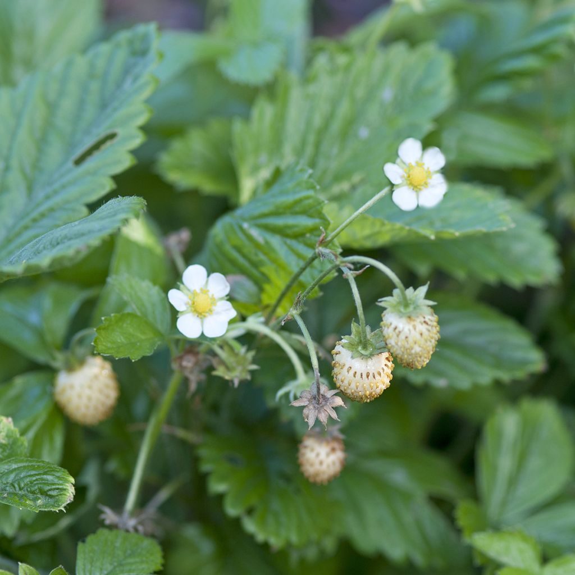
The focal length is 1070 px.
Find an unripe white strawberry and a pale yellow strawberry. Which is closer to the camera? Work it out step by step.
Unripe white strawberry: pixel (410, 327), depth ≈ 22.0 cm
Pale yellow strawberry: pixel (87, 391), depth ≈ 26.4 cm
Compare the depths: 22.0 < 26.4
Closer: unripe white strawberry
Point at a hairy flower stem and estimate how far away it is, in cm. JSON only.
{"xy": [151, 440], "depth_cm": 26.0}
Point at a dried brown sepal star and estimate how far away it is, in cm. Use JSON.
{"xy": [318, 404], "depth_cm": 22.1}
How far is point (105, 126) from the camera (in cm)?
26.9
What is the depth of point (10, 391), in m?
0.269
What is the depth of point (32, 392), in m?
0.272
